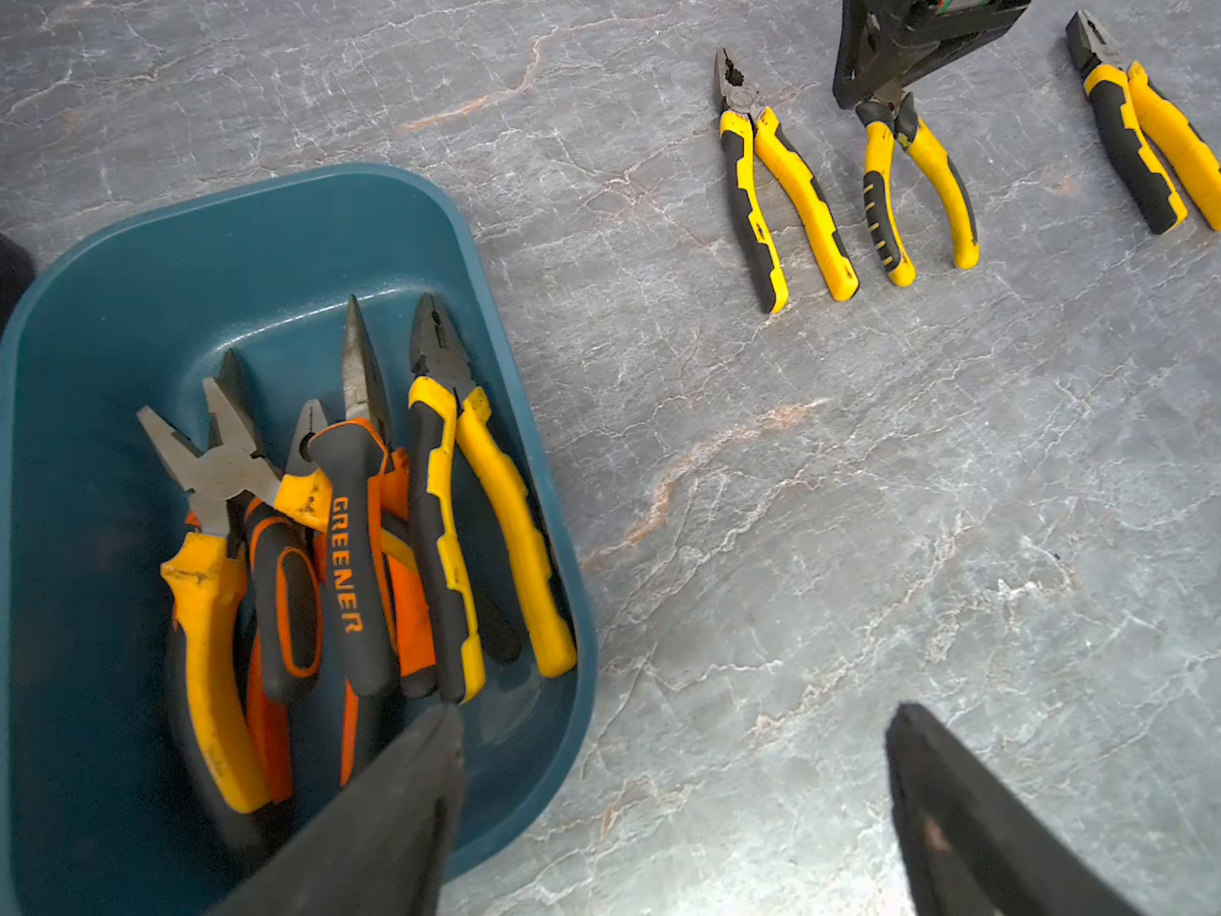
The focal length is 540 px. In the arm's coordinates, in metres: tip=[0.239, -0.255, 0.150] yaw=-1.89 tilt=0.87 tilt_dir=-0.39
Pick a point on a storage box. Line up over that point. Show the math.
Storage box: pixel (166, 317)
Spot straight below the gripper: (636, 700)
Offset right in the image ≈ -0.211 m
Offset up in the image ≈ 0.144 m
Image right, in the arm's axes = (cos(yaw), sin(yaw)) = (cos(-1.89), sin(-1.89)) = (-0.314, -0.949)
Image up, in the arm's axes = (-sin(yaw), cos(yaw)) = (0.949, -0.314)
Move = offset right × image right + offset up × image up = -0.211 × (-0.314, -0.949) + 0.144 × (0.949, -0.314) = (0.203, 0.155) m
Target = tip + move = (0.239, -0.255) + (0.203, 0.155) = (0.442, -0.100) m
Distance to move = √(0.203² + 0.155²) = 0.255 m
Lined up before moving (within 0.02 m)? 0.255 ≥ 0.02, so no
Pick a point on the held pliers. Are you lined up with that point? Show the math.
Held pliers: pixel (941, 177)
Spot straight below the gripper: (636, 700)
Offset right in the image ≈ 0.157 m
Offset up in the image ≈ 0.241 m
Image right, in the arm's axes = (cos(yaw), sin(yaw)) = (cos(-1.89), sin(-1.89)) = (-0.314, -0.949)
Image up, in the arm's axes = (-sin(yaw), cos(yaw)) = (0.949, -0.314)
Move = offset right × image right + offset up × image up = 0.157 × (-0.314, -0.949) + 0.241 × (0.949, -0.314) = (0.179, -0.225) m
Target = tip + move = (0.239, -0.255) + (0.179, -0.225) = (0.418, -0.480) m
Distance to move = √(0.179² + (-0.225)²) = 0.288 m
Lined up (within 0.02 m)? 0.288 ≥ 0.02, so no
